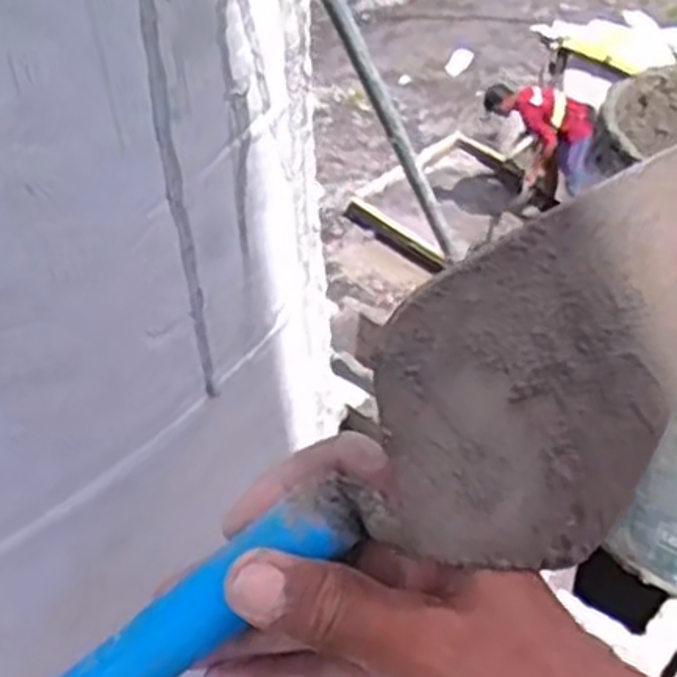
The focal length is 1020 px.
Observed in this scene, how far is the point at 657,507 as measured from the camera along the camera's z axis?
0.75 metres

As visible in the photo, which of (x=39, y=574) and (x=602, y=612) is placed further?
(x=602, y=612)

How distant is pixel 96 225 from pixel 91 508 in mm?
123

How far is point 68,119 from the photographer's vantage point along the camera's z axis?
31.4cm

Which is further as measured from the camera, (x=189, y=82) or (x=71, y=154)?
(x=189, y=82)

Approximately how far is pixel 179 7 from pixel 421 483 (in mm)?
174

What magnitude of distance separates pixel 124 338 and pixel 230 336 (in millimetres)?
65

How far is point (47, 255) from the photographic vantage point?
32.7cm

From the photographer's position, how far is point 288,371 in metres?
0.49

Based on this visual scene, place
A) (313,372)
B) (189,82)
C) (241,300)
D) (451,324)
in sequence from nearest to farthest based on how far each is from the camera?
(451,324)
(189,82)
(241,300)
(313,372)

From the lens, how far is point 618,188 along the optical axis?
302mm

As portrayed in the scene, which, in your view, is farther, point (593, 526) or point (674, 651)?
point (674, 651)

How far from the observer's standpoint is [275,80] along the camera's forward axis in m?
0.40

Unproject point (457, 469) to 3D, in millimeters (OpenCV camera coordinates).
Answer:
(35, 38, 299)

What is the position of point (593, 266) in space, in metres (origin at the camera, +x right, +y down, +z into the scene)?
(0.076, -0.022, 0.305)

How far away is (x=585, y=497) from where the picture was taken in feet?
1.05

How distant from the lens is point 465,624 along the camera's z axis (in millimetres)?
302

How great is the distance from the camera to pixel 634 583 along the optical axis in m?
0.79

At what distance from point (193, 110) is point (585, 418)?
0.560 ft

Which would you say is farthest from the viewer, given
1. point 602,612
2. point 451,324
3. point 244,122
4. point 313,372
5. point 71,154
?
point 602,612

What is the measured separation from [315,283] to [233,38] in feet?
0.46

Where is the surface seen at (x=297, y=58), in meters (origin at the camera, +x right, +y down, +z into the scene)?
(-0.016, -0.109, 0.402)

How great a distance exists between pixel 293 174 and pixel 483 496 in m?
0.18
